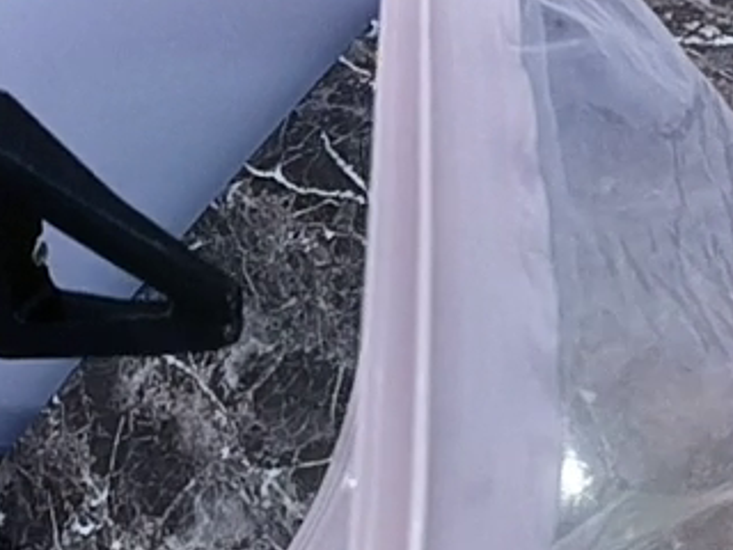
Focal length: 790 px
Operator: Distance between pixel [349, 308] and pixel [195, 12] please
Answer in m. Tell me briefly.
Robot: approx 0.277 m
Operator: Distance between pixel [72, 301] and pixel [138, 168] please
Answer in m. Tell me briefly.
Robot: approx 0.470 m
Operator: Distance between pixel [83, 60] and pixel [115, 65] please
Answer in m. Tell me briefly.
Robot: approx 0.026 m
